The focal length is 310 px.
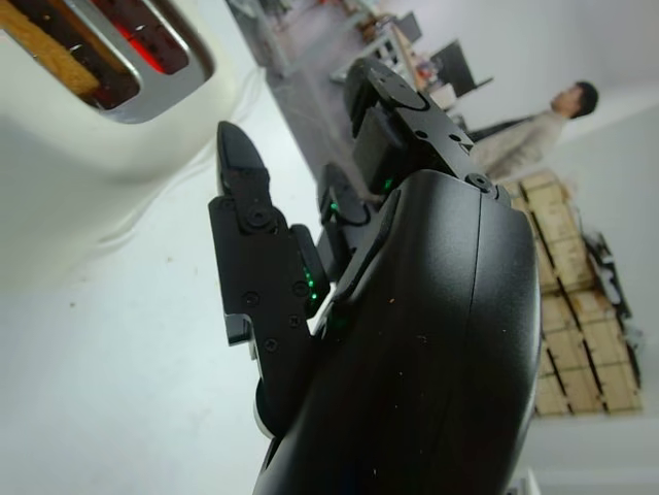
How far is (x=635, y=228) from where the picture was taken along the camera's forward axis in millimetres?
2957

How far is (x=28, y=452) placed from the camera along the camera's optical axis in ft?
0.567

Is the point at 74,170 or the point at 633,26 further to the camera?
the point at 633,26

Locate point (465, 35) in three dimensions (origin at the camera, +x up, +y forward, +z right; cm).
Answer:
(217.8, 323.8, 155.4)

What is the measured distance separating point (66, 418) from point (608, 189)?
4.202m

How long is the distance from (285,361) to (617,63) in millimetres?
4289

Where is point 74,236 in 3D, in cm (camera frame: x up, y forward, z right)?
(0.3, 14.4, -11.4)

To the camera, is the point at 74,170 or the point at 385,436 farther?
the point at 74,170

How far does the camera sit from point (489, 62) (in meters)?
3.227

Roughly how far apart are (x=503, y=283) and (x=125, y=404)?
0.847 ft

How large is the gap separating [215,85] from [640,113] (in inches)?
165.85

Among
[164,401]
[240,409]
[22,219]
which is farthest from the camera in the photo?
[240,409]

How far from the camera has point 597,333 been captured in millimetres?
3189

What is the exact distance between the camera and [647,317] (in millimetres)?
2965

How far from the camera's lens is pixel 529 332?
0.202ft

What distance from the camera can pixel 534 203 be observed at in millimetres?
3316

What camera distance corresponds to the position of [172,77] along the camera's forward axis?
13.9 centimetres

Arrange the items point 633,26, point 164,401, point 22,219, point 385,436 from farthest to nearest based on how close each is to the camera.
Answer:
point 633,26 > point 164,401 > point 22,219 > point 385,436

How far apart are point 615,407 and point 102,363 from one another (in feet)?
15.157

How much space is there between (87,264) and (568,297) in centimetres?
428.9

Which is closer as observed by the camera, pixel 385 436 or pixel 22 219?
pixel 385 436

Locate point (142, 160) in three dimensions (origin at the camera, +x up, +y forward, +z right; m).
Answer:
(0.030, 0.112, -0.064)

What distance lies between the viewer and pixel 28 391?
18.3 cm
